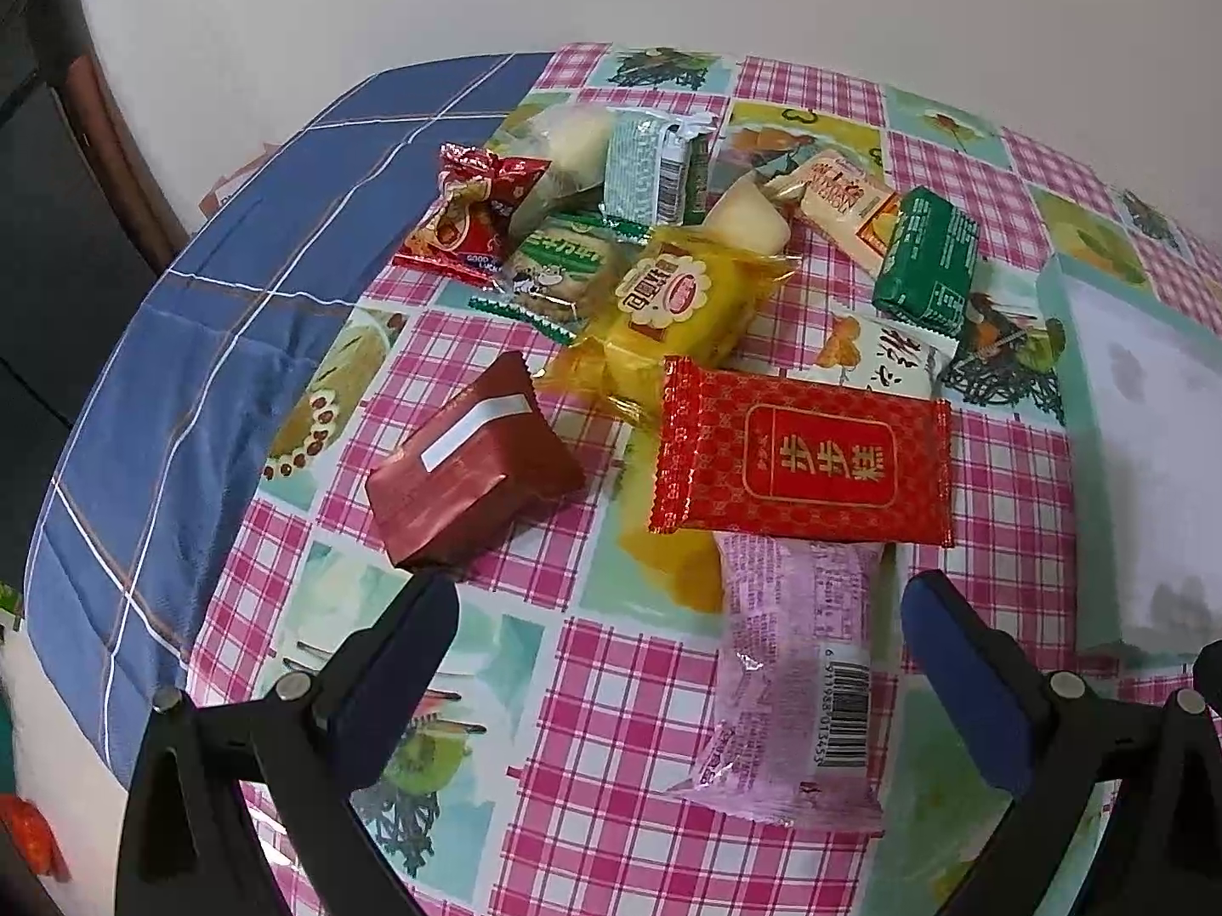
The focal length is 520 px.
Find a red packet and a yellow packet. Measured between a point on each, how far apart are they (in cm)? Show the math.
Red packet: at (446, 494), depth: about 16.5 cm
Yellow packet: at (691, 294), depth: about 20.0 cm
Gap across the image: about 11.2 cm
Depth gap = 20.0 - 16.5 = 3.5 cm
Distance = sqrt(gap across the image^2 + depth gap^2) = sqrt(11.2^2 + 3.5^2) = 11.7 cm
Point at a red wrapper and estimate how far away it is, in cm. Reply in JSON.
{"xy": [767, 456], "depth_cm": 17.3}
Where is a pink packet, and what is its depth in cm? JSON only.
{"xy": [787, 755], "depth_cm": 12.0}
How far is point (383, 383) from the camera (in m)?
0.225
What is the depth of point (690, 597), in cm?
18.1
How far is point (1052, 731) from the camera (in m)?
0.054
